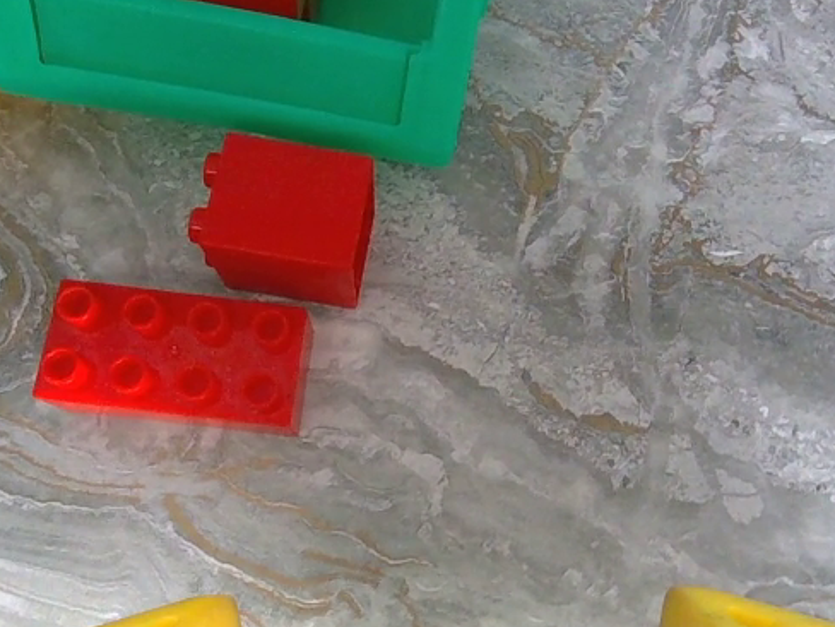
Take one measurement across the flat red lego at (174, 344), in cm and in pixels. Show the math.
True size ≈ 3.2 cm
Edge pixels: (166, 417), (180, 293)
Size in pixels = sqrt((180 - 166)^2 + (417 - 293)^2) = 125 px
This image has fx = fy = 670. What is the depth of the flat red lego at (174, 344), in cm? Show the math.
Depth = focal length * true size / size in pixels = 670 * 3.2 / 125 = 17.2 cm
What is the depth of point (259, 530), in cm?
17.9
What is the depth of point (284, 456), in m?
0.184
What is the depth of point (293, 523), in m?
0.180
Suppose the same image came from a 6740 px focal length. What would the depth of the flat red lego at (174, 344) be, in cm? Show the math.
Depth = focal length * true size / size in pixels = 6740 * 3.2 / 125 = 172.5 cm
